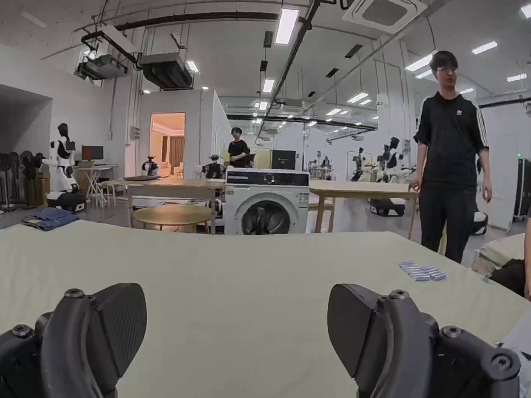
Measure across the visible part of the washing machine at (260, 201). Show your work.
True span ~ 58.3 cm
Opposite edges: (225, 200), (308, 204)
Span in the image = sqrt((308 - 225)**2 + (204 - 200)**2) = 83 px
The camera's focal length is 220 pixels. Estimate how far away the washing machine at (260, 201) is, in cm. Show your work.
Depth = focal length * true span / span in the image = 220 * 58.3 / 83 = 154.5 cm
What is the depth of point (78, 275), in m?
0.49
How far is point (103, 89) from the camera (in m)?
5.34
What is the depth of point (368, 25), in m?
2.50
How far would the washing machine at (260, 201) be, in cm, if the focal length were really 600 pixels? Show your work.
Depth = focal length * true span / span in the image = 600 * 58.3 / 83 = 421.4 cm
